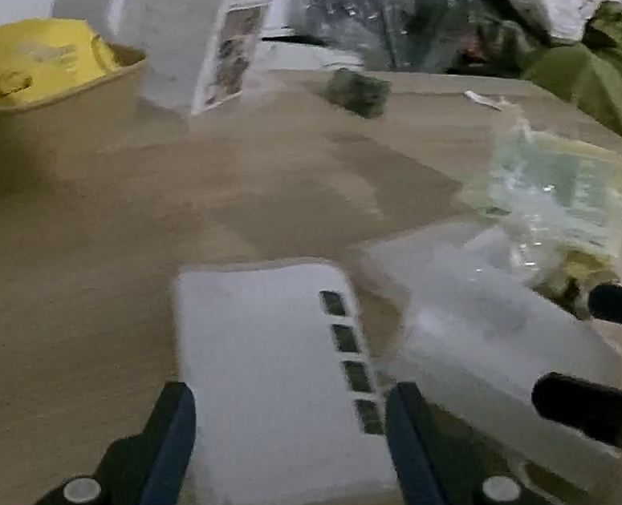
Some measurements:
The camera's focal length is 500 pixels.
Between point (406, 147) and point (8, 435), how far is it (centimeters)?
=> 38.6 centimeters
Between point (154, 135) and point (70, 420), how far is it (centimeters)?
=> 24.1 centimeters
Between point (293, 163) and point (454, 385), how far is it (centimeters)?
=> 22.1 centimeters
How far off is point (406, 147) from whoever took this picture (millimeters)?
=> 436 millimeters
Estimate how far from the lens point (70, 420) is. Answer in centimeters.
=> 16.0 centimeters
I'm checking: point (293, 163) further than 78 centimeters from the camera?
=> No
